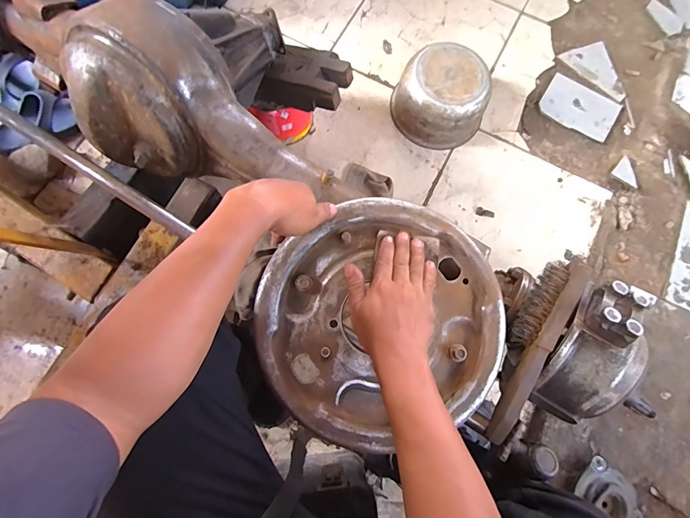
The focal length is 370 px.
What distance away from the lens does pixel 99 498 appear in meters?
0.251

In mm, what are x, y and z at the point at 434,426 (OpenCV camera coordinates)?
(79, 148, 326)

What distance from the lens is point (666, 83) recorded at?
3.225ft

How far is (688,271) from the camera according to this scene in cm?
84.0

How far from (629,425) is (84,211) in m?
1.137

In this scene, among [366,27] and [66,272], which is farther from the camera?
[366,27]

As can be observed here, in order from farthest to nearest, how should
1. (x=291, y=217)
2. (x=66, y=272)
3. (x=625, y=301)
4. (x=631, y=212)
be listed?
(x=631, y=212) > (x=66, y=272) > (x=625, y=301) > (x=291, y=217)

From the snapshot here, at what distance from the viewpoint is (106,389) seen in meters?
0.275

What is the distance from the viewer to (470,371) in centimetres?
44.1

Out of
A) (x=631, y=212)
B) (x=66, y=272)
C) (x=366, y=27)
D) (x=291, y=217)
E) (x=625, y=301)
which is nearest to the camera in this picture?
(x=291, y=217)

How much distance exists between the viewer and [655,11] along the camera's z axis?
101.8 cm

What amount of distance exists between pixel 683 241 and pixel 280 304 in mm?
972

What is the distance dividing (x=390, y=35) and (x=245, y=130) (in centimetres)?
67.9

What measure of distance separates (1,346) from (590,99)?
1.472 m

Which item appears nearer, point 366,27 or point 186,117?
point 186,117

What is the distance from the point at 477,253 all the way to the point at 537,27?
91.1 centimetres

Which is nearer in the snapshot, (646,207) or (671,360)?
(671,360)

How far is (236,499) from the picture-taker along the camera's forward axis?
372 mm

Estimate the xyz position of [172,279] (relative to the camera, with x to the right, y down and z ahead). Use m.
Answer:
(-0.145, 0.017, 0.310)

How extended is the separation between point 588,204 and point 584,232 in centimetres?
7.7

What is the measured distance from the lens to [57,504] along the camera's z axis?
0.717 feet

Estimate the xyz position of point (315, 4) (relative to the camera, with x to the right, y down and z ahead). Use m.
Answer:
(-0.080, -0.688, 0.991)

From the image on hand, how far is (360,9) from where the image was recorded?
99.5 cm
